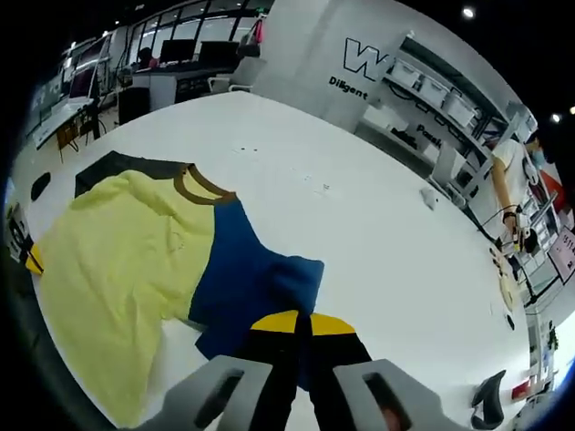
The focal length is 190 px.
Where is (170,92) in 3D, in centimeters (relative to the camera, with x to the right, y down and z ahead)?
(-129.5, -135.1, 149.4)

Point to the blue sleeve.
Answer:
(252, 279)

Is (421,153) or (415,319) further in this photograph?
(421,153)

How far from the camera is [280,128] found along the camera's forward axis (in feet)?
2.055

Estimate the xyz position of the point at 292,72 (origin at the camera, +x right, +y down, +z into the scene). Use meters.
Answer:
(0.035, -1.857, 1.989)

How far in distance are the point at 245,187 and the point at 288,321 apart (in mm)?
303

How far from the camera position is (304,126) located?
0.714 meters

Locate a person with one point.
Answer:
(508, 178)

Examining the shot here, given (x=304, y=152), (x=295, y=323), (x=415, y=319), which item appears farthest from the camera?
(x=304, y=152)

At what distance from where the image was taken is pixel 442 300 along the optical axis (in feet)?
0.976

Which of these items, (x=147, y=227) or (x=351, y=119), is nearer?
(x=147, y=227)

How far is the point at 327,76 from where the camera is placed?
1972 millimetres

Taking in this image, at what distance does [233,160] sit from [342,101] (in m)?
2.340

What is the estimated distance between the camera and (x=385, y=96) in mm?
1837

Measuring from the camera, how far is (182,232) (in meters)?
0.253

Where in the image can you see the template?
(112, 164)

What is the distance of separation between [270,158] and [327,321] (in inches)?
16.75

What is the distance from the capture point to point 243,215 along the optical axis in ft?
1.015

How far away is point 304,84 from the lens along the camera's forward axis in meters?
2.128

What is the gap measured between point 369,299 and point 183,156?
0.469m
